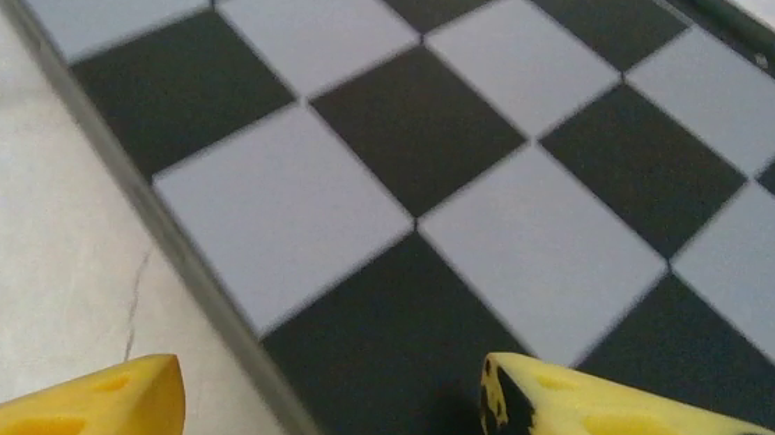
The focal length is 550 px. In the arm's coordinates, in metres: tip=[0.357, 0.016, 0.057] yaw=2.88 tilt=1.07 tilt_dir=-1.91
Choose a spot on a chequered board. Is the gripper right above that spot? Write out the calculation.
Chequered board: pixel (344, 77)
Going straight down, the gripper lands at: (329, 388)
Offset right in the picture ≈ 0.004 m
Offset up in the picture ≈ 0.074 m
Picture right, in the arm's axes = (cos(yaw), sin(yaw)) = (cos(2.88), sin(2.88)) = (-0.966, 0.259)
Picture up, in the arm's axes = (-sin(yaw), cos(yaw)) = (-0.259, -0.966)
Move = offset right × picture right + offset up × picture up = 0.004 × (-0.966, 0.259) + 0.074 × (-0.259, -0.966) = (-0.023, -0.070) m
New position = tip + move = (0.357, 0.016) + (-0.023, -0.070) = (0.334, -0.054) m
Length of the move = √((-0.023)² + (-0.070)²) = 0.074 m
Lined up (within 0.02 m)? 0.074 ≥ 0.02, so no
